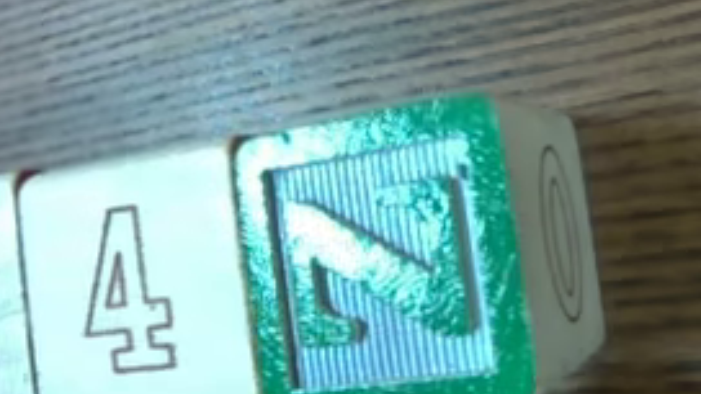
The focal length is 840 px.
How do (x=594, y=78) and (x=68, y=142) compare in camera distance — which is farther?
(x=68, y=142)

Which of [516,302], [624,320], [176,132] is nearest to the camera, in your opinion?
[516,302]

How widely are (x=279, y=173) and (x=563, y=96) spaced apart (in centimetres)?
3.8

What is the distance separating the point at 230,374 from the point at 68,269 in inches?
0.95

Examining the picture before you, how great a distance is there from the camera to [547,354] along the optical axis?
0.081 meters

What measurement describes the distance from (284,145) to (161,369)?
0.094ft

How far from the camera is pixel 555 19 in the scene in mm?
105

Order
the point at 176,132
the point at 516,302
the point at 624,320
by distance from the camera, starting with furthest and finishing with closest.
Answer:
1. the point at 176,132
2. the point at 624,320
3. the point at 516,302

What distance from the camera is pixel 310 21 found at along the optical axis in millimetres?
123

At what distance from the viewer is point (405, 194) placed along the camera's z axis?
0.083m

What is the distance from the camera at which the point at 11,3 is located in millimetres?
152

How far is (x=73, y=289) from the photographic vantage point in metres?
0.104

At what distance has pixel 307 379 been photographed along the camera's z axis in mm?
89

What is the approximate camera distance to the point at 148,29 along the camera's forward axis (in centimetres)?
13.8

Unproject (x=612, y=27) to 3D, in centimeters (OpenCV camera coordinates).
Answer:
(3.3, -2.2, 10.1)

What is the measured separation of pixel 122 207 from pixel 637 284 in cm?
6.1

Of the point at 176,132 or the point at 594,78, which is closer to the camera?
the point at 594,78

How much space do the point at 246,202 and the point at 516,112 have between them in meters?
0.030

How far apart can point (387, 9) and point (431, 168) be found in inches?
1.65

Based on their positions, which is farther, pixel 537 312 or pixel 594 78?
pixel 594 78

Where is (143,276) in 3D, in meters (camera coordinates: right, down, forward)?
(-0.022, 0.009, 0.099)

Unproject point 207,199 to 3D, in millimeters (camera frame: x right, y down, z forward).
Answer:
(-15, 0, 95)

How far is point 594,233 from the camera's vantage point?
102 millimetres
